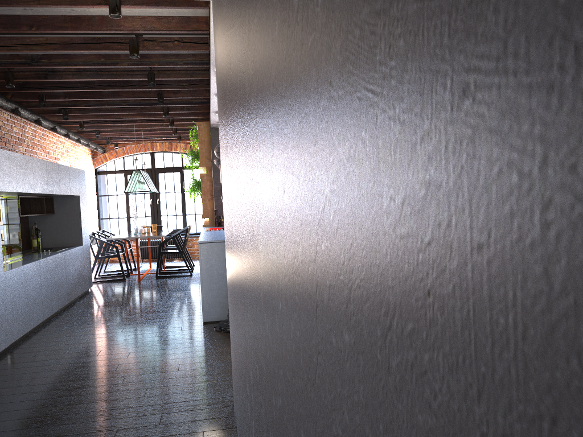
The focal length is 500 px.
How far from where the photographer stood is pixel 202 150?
812 cm

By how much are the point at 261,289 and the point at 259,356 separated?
0.18 meters

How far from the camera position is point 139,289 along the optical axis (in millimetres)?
7447

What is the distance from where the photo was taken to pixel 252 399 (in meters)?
1.22

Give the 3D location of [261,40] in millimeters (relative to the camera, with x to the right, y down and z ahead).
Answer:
(-37, -227, 629)

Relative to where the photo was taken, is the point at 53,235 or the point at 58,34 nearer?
the point at 58,34

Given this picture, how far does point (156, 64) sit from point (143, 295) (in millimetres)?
3280

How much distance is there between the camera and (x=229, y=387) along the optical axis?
3346 mm

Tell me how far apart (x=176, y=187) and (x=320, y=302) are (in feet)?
159

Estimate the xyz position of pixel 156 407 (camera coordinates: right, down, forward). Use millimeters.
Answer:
(-823, 1129, 3074)

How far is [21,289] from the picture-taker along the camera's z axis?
4876 millimetres

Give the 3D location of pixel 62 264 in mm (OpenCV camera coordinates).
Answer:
(-2824, 533, 6237)

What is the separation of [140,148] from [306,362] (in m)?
11.4

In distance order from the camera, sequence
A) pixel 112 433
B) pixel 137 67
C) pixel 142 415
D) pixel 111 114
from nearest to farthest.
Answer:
pixel 112 433
pixel 142 415
pixel 137 67
pixel 111 114

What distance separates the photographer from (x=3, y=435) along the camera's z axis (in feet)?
9.16

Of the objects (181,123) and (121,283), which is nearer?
(121,283)

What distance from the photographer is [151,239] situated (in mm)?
11133

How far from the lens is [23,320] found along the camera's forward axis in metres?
4.86

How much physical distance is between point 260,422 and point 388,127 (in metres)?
0.92

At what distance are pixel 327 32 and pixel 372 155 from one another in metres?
0.11

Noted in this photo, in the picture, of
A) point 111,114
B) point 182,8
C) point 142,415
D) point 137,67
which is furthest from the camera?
point 111,114

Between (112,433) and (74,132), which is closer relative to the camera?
(112,433)

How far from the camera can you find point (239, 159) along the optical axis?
1186 millimetres
